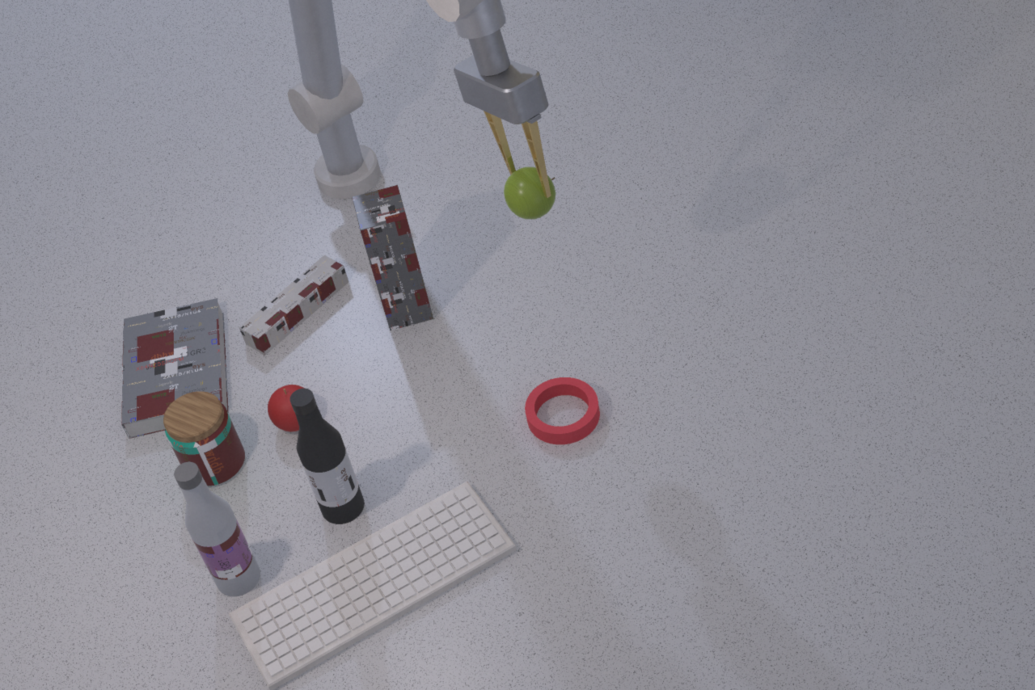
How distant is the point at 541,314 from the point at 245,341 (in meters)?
0.451

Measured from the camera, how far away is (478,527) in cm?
197.3

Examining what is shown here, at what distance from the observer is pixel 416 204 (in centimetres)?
244.2

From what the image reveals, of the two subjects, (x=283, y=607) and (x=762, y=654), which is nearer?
(x=762, y=654)

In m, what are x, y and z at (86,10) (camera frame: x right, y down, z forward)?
(-0.853, -0.663, 2.971)

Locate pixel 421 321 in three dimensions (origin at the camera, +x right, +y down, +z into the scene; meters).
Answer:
(-0.144, -0.036, 2.257)

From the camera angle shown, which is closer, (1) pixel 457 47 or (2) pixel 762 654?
(2) pixel 762 654

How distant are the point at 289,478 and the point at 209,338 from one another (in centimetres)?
29.0

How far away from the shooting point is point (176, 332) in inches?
89.41

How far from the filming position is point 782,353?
2120mm

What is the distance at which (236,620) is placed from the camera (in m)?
1.928

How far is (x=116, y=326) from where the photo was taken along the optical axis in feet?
7.700

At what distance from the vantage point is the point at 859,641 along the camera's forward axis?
70.82 inches

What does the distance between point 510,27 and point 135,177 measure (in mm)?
722

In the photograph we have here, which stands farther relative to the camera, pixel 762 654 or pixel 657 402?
pixel 657 402

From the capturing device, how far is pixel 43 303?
2407 millimetres

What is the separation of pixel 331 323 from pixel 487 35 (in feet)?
2.035

